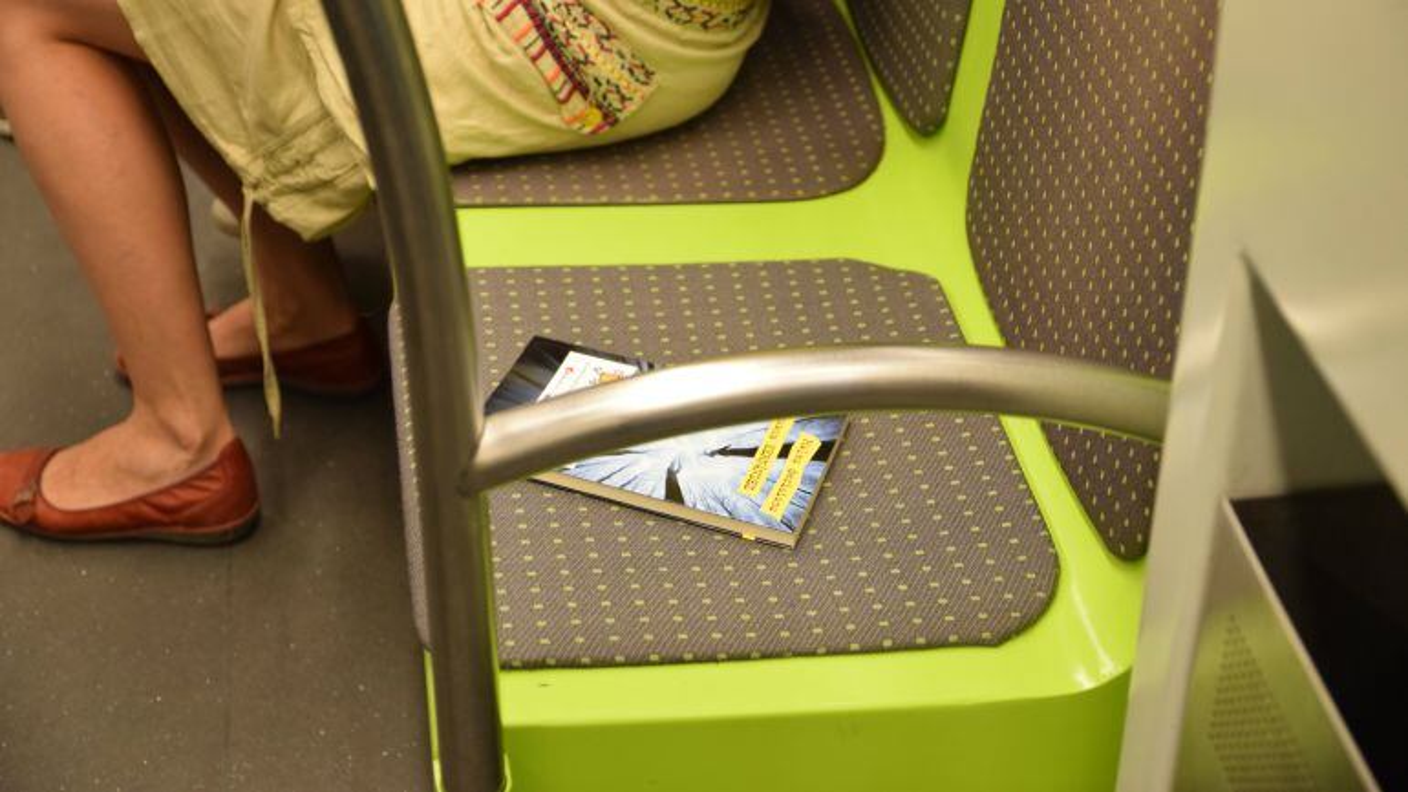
For the curved chrome pole near (812, 396), the width is 0.03 m.
Measured along its longest side, the book with colorful cover near (686, 465) is about 0.21 m.
The longest visible dimension of the red leather flat shoe near (311, 366) is 0.23 m.
In the comparison between the red leather flat shoe near (311, 366) and the curved chrome pole near (812, 396), the closer to the camera is the curved chrome pole.
The estimated depth of the book with colorful cover near (686, 465) from the camera is 1.52 m.
